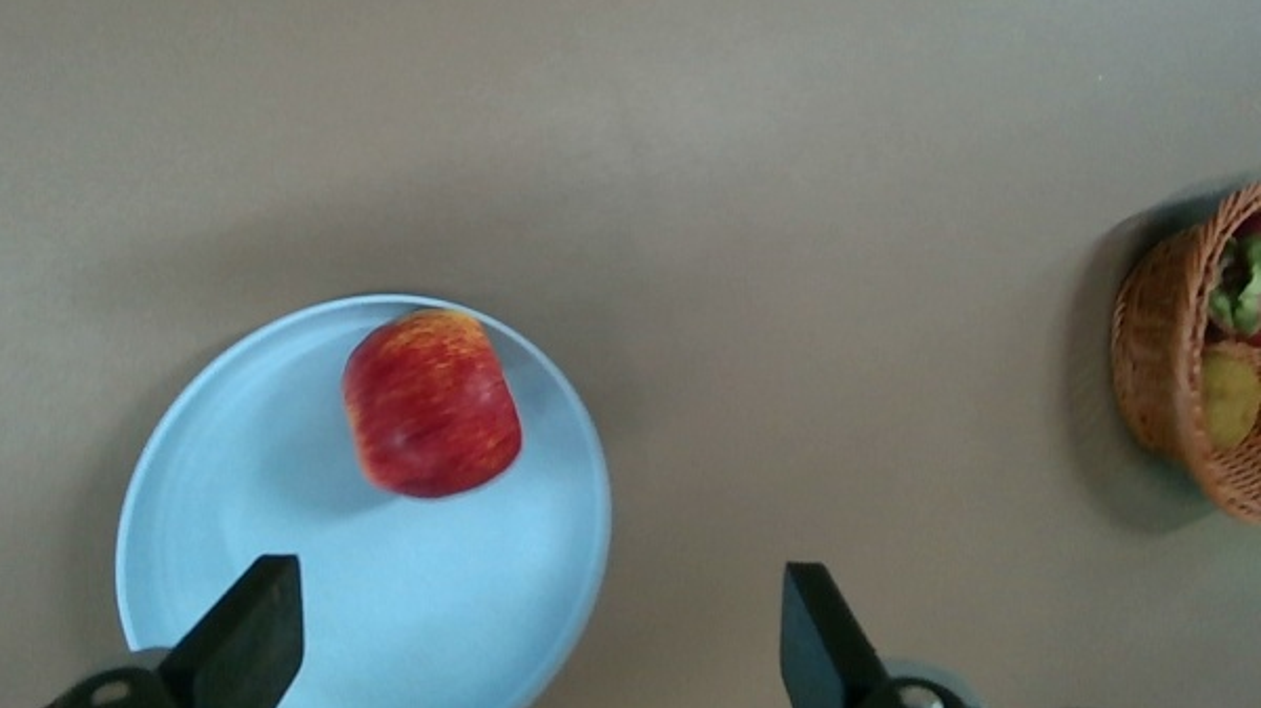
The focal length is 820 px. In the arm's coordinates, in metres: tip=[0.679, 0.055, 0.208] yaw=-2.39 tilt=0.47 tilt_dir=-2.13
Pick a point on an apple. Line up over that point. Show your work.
Apple: pixel (436, 429)
Where the gripper would land: (388, 484)
Gap right in the picture ≈ 0.015 m
Gap up in the picture ≈ 0.020 m
Picture right, in the arm's axes = (cos(yaw), sin(yaw)) = (cos(-2.39), sin(-2.39)) = (-0.731, -0.683)
Picture up, in the arm's axes = (-sin(yaw), cos(yaw)) = (0.683, -0.731)
Move = gap right * picture right + gap up * picture up = 0.015 * (-0.731, -0.683) + 0.020 * (0.683, -0.731) = (0.003, -0.025) m
New position = tip + move = (0.679, 0.055) + (0.003, -0.025) = (0.682, 0.030) m
Length of the move = sqrt(0.003^2 + (-0.025)^2) = 0.025 m
Already lined up (within 0.02 m)? 0.025 >= 0.02, so no
